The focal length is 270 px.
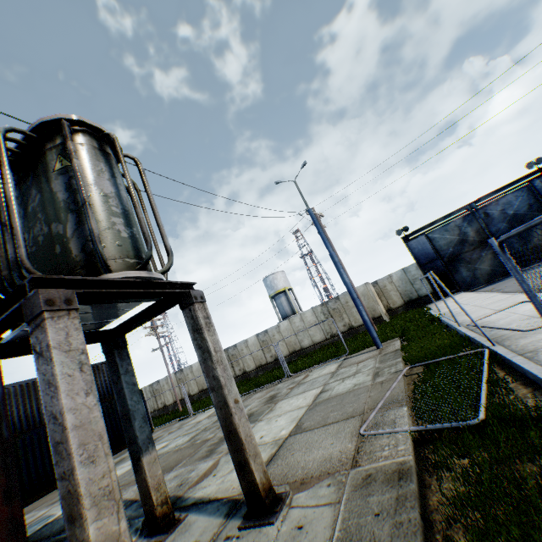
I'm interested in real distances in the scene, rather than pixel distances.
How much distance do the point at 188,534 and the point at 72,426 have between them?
3325mm

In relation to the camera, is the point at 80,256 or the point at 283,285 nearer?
the point at 80,256

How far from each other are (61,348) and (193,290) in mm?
2317

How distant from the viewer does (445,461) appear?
3416 millimetres

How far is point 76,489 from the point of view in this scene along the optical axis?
223cm

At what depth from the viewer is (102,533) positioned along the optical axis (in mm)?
2195

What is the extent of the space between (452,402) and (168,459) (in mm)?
9178

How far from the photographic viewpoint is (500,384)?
492 centimetres

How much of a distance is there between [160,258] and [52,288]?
2364 millimetres

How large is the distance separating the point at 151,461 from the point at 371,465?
149 inches

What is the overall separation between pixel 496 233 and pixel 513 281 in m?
6.95

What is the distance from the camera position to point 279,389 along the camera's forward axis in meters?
13.3

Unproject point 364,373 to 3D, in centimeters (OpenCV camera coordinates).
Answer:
(318, 350, 922)

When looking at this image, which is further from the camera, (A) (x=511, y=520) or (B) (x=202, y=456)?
(B) (x=202, y=456)

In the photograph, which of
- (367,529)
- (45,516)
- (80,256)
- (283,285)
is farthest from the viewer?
(283,285)

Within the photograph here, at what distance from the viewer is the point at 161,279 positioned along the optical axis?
165 inches

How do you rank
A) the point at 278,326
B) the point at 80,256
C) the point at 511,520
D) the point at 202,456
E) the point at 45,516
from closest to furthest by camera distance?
1. the point at 511,520
2. the point at 80,256
3. the point at 202,456
4. the point at 45,516
5. the point at 278,326

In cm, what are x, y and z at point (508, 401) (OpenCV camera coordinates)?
(352, 194, 401)

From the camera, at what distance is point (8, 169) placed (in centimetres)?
351

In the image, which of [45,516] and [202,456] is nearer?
[202,456]

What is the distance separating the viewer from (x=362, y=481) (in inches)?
143

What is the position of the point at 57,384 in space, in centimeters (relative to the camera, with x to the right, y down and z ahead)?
(-192, 102, 244)

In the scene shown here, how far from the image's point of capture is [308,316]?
2366 centimetres
